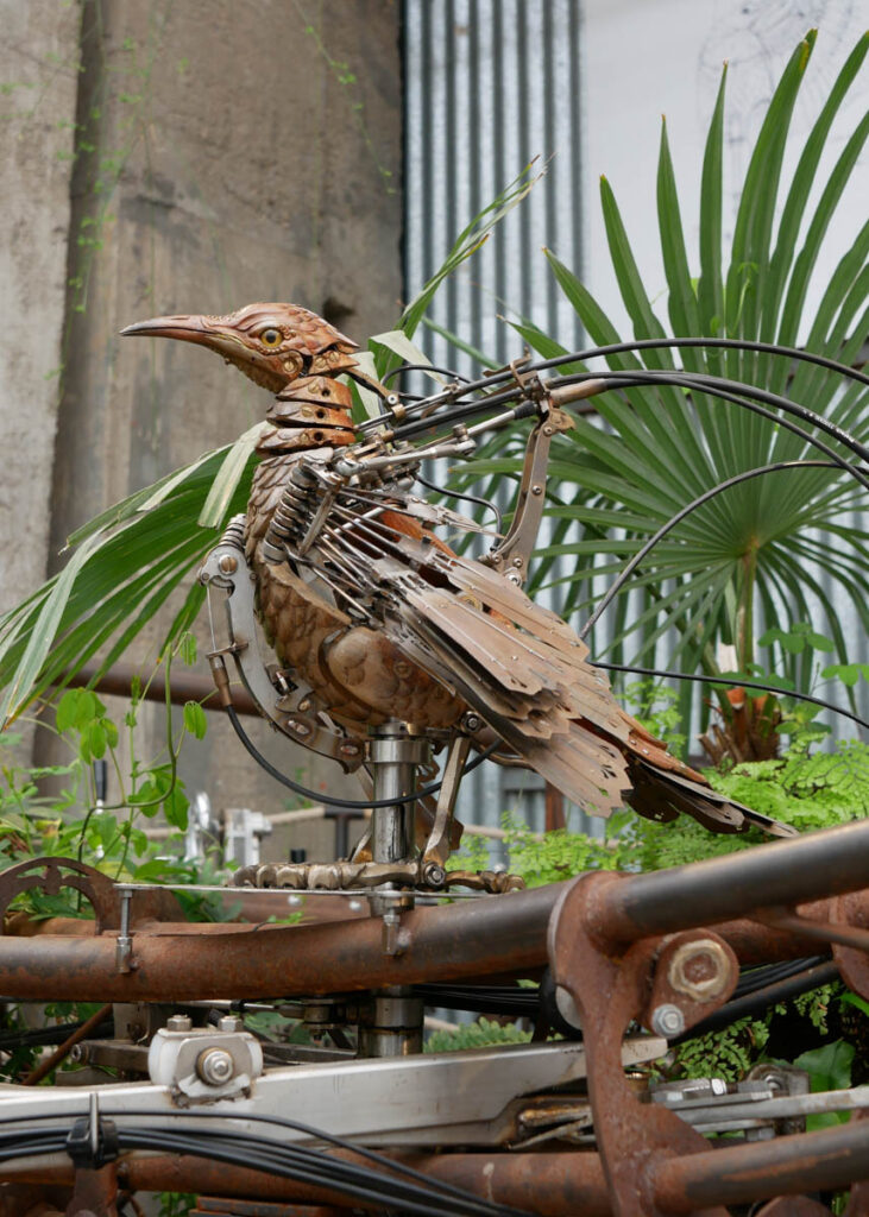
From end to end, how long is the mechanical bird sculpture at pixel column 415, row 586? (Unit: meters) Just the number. 0.49
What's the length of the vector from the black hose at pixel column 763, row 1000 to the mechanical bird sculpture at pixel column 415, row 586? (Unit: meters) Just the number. 0.33
